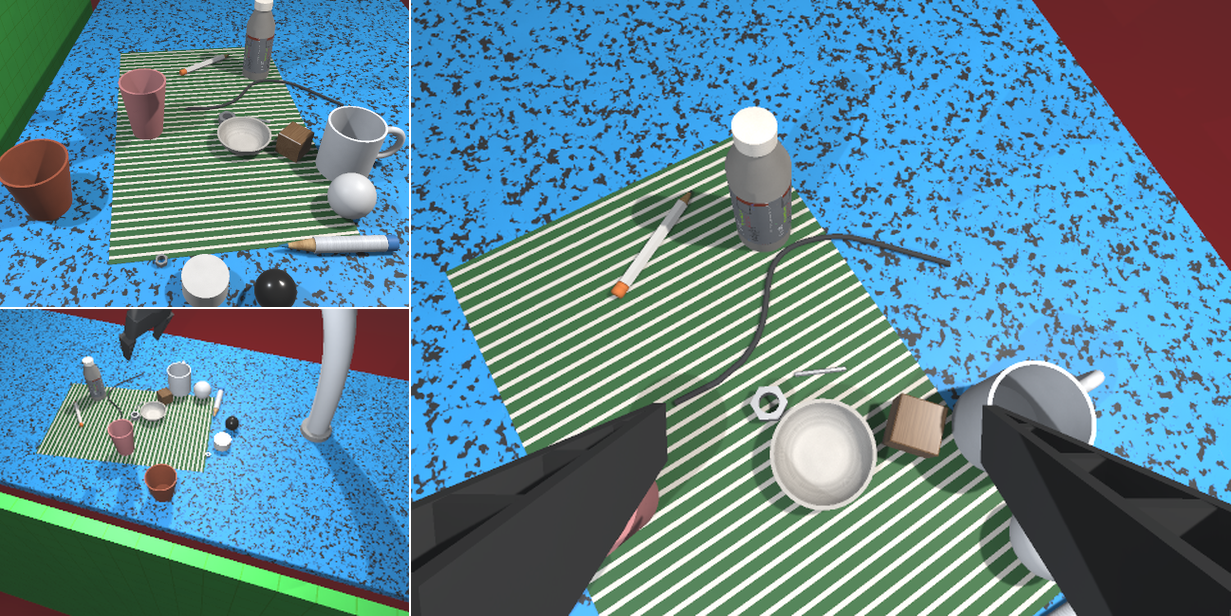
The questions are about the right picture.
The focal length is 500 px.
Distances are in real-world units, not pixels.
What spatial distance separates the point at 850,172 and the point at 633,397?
28.4 centimetres

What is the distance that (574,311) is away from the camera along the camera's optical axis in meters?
0.42

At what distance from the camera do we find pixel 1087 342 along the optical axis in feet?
1.44

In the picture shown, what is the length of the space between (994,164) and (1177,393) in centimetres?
26.3

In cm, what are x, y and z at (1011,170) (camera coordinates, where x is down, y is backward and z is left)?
(-13.6, -49.3, -18.9)

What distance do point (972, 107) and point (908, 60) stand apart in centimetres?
8.5

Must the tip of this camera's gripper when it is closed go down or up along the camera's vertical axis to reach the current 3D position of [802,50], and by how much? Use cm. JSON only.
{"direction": "up", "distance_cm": 31.1}

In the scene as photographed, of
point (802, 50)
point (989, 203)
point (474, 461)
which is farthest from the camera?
point (802, 50)

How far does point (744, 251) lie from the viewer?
0.45 meters

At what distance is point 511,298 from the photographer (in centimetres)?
41.9

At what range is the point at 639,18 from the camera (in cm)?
53.0

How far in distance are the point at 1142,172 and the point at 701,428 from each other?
0.49 metres

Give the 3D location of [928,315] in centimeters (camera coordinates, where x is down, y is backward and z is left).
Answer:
(0.6, -43.7, -9.4)

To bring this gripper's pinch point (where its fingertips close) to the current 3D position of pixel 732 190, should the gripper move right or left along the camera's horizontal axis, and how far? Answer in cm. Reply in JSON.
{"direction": "left", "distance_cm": 6.7}

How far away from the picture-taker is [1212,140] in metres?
1.30

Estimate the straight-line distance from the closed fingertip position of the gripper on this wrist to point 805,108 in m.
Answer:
0.43

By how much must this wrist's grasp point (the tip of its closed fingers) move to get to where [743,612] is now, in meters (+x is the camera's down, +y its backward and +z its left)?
(0.179, -0.204, 0.056)

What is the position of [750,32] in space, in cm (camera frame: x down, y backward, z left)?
(-29.5, -53.2, 7.5)

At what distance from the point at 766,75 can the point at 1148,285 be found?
426 mm

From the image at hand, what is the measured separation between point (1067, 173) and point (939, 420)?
0.30 m

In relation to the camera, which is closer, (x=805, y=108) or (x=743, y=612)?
(x=743, y=612)

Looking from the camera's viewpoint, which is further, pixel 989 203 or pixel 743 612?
pixel 989 203

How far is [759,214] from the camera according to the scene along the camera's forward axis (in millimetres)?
384

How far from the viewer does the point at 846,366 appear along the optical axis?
0.42 metres

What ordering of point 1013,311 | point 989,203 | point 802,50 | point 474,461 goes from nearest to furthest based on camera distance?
point 474,461 < point 1013,311 < point 989,203 < point 802,50

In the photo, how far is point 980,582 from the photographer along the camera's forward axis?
0.37 metres
